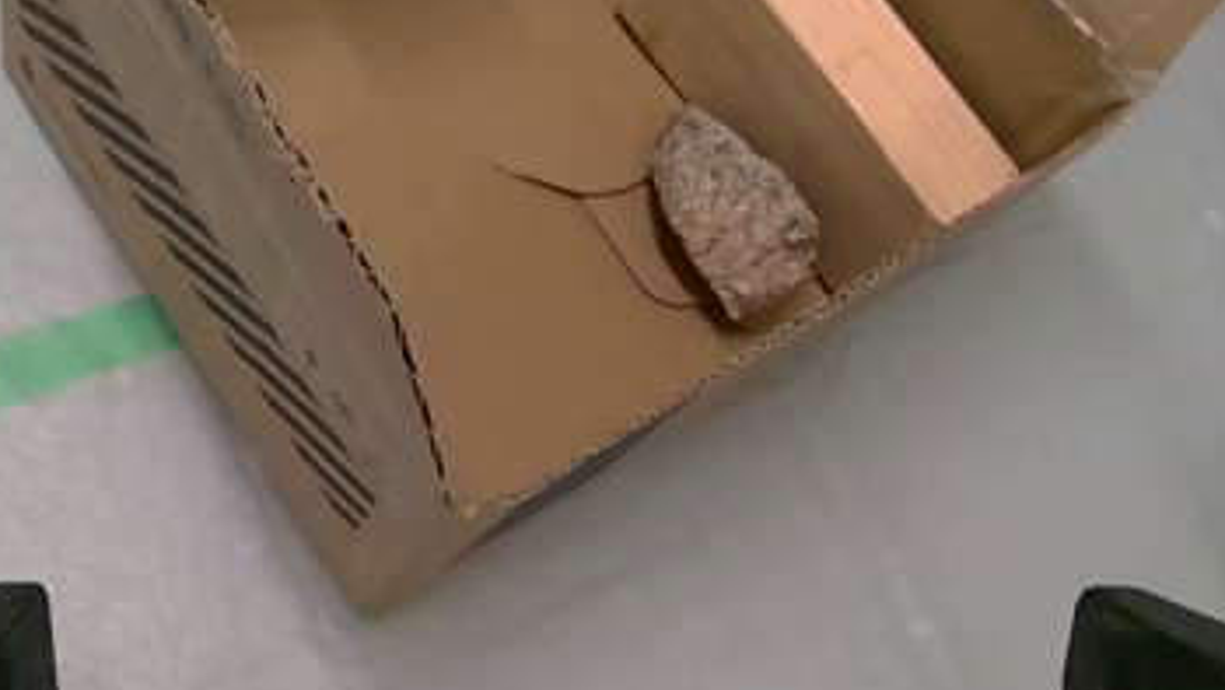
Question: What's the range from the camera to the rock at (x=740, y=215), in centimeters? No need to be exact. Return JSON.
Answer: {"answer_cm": 43}

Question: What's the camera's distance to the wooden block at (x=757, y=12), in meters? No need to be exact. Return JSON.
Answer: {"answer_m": 0.42}

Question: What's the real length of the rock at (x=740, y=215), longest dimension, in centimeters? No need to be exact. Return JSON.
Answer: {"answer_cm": 7}

